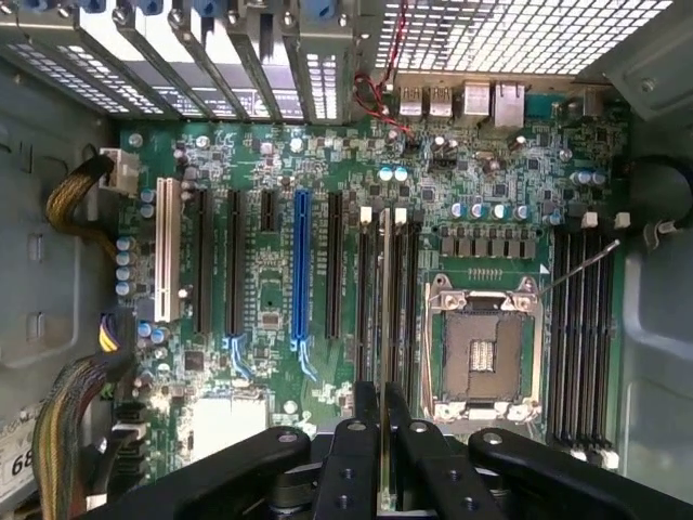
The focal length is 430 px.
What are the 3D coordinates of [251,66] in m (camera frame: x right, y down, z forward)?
(-0.042, -0.088, 0.188)

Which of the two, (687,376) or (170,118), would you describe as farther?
(170,118)

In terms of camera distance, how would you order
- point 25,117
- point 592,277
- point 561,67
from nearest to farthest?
1. point 25,117
2. point 561,67
3. point 592,277

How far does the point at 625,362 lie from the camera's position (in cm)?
27.0

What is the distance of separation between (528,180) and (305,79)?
156 millimetres

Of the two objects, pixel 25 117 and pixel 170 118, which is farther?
pixel 170 118

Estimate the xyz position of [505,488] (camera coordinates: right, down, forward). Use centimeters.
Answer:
(3.6, 5.1, 9.6)

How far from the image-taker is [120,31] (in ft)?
0.529

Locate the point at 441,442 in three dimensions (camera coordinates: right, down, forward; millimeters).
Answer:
(23, 42, 101)

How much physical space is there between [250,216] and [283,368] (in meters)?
0.098

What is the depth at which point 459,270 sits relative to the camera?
0.270 m

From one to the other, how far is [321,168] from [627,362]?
230 millimetres

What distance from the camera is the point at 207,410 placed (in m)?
0.267

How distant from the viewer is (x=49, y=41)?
0.542ft

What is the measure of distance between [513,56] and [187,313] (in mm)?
234

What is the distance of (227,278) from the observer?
0.853ft

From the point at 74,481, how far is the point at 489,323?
0.237 meters

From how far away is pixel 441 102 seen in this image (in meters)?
0.251

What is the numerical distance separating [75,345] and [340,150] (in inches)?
7.55

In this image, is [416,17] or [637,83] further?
[637,83]

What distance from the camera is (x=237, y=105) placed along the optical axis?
0.239 metres

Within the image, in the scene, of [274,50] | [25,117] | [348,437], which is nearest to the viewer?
[348,437]

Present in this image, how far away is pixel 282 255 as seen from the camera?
0.268 metres
